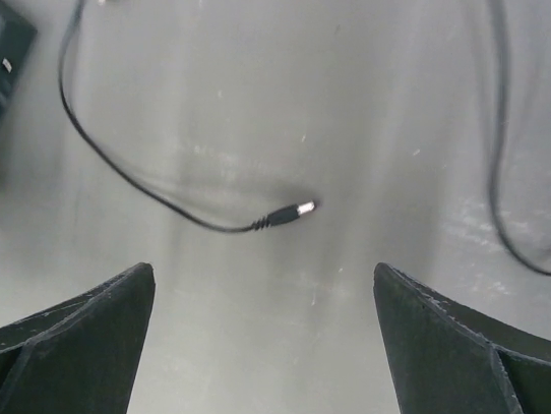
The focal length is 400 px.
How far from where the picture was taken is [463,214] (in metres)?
0.192

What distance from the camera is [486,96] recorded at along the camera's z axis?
0.604 ft

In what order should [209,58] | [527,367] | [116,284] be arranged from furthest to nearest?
[209,58], [116,284], [527,367]

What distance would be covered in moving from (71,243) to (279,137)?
0.165 m

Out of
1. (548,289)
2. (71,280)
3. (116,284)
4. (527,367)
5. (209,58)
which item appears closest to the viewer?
(527,367)

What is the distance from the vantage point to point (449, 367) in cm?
8.7

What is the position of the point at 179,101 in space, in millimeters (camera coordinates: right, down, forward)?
(-56, -62, 234)

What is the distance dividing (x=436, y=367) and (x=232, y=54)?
187mm

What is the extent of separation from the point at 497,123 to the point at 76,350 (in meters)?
0.190

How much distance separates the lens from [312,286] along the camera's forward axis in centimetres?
22.1

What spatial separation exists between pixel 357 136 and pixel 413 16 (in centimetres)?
6.1

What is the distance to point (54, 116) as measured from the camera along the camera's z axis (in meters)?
0.265

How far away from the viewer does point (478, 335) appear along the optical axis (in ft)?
0.273

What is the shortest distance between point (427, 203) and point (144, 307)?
0.459ft

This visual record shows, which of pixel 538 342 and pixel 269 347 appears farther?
pixel 269 347

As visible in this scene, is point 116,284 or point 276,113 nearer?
point 116,284

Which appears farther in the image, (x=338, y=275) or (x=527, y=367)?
(x=338, y=275)

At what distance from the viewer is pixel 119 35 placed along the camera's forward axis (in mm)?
243

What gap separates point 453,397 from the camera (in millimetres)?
85

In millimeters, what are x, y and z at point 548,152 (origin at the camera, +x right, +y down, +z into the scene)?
(123, -25, 179)

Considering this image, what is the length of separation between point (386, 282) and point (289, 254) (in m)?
0.094

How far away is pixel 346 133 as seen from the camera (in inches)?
8.12

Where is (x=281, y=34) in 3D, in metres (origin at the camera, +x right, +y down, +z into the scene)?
(0.003, -0.091, 0.211)
